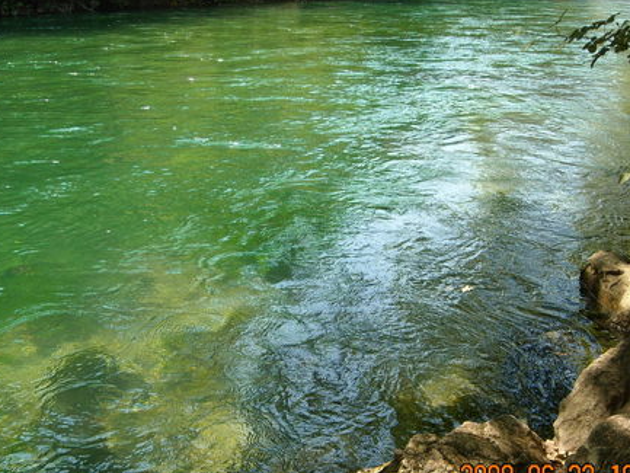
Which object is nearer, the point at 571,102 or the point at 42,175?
the point at 42,175

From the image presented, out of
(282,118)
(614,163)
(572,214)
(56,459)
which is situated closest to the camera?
(56,459)

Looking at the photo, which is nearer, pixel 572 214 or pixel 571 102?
pixel 572 214

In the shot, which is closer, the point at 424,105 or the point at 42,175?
the point at 42,175

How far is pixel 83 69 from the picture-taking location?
14.5 metres

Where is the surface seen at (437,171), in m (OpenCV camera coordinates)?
(1.51, -0.82, 8.23)

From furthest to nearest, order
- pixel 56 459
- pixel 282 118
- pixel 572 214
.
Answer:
pixel 282 118, pixel 572 214, pixel 56 459

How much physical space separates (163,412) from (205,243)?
2438mm

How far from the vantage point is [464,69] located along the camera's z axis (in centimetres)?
1526

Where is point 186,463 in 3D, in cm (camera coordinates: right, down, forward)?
(-69, 121, 350)

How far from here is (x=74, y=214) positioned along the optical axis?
263 inches

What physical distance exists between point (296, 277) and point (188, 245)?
1.16 metres

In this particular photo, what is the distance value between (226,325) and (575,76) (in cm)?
1259

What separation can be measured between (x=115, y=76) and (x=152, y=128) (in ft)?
15.1

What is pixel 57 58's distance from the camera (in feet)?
51.8

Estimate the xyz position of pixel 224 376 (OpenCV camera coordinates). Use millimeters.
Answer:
(-583, 898, 4217)

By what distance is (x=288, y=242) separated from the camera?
6.21 m

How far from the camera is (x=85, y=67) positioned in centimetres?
1467

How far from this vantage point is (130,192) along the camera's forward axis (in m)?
7.30

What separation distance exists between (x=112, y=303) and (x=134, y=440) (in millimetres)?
1589

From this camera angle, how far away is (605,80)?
1437 cm

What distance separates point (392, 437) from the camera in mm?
3730

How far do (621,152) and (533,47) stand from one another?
11.0 meters
